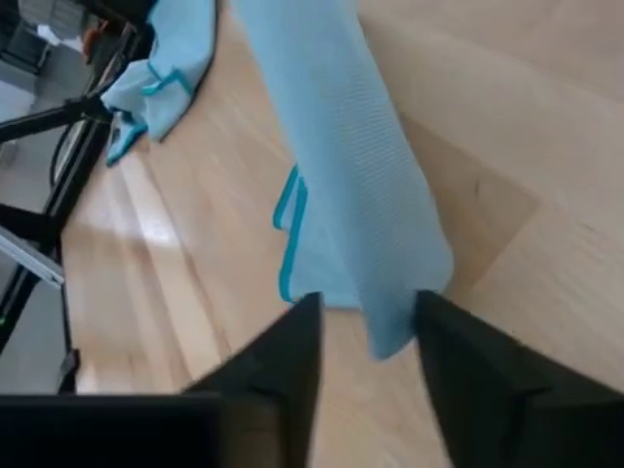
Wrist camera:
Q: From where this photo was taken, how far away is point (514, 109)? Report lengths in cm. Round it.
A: 19 cm.
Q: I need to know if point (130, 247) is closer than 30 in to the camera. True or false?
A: True.
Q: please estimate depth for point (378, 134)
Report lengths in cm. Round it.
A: 13 cm.
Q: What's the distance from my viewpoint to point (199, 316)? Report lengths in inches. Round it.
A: 13 in.
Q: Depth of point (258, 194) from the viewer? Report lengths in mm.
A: 312 mm.
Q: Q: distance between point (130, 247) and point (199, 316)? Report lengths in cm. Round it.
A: 18 cm.
